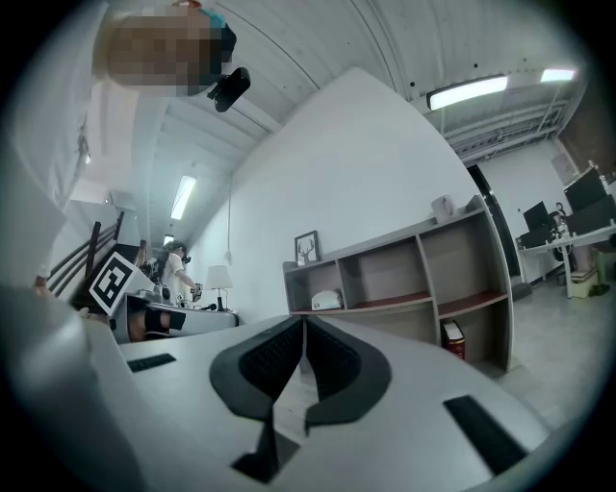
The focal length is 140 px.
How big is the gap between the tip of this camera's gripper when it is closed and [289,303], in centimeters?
66.3

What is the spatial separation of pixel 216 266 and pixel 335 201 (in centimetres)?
96.4

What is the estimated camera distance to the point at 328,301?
0.614m

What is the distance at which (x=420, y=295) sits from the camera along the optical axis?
0.423 meters

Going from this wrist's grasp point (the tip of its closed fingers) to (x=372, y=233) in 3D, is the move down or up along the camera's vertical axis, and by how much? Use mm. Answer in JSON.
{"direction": "up", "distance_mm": 102}

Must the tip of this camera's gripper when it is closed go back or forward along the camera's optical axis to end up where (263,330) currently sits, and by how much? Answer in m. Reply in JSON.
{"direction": "back", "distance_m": 0.028}

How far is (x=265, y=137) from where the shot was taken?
146.5 centimetres

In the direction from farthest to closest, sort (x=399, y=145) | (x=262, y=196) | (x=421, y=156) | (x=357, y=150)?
1. (x=262, y=196)
2. (x=357, y=150)
3. (x=399, y=145)
4. (x=421, y=156)

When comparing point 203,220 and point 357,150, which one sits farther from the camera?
point 203,220

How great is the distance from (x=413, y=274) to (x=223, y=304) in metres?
1.860

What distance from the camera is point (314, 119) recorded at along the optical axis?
97.6 centimetres

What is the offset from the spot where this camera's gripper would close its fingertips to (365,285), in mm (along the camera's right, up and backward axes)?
(266, -137, -510)

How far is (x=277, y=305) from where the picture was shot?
0.957m

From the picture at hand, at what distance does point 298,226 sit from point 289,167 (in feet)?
1.706

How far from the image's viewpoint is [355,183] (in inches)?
27.77

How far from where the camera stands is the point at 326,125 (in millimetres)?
882

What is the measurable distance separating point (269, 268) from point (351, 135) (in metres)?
1.049

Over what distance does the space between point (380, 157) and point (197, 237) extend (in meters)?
3.554

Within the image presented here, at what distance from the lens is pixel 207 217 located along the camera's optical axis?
245.0cm

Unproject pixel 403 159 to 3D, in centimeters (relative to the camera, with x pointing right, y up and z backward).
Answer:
(45.4, 40.2, -55.7)

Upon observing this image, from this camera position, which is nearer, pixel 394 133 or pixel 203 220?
pixel 394 133

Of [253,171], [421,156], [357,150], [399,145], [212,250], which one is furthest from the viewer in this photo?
[212,250]

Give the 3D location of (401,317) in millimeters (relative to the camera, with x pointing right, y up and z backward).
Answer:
(385, -302, -497)

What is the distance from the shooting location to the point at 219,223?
1892 millimetres

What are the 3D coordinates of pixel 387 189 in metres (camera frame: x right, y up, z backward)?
(0.368, 0.250, -0.601)

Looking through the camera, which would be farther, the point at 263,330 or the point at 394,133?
the point at 394,133

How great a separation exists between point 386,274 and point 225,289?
1.647 metres
